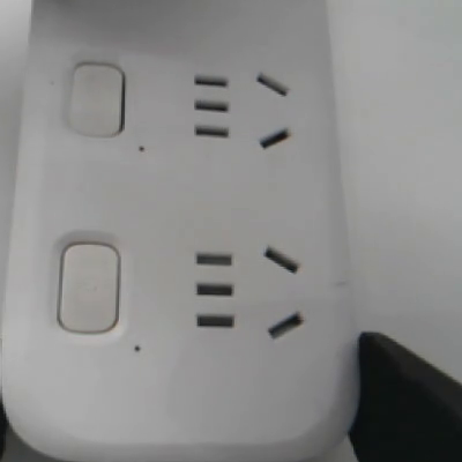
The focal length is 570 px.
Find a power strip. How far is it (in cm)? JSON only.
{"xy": [179, 332], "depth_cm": 10.8}
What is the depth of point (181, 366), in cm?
10.6
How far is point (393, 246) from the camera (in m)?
0.153
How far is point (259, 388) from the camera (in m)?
0.107
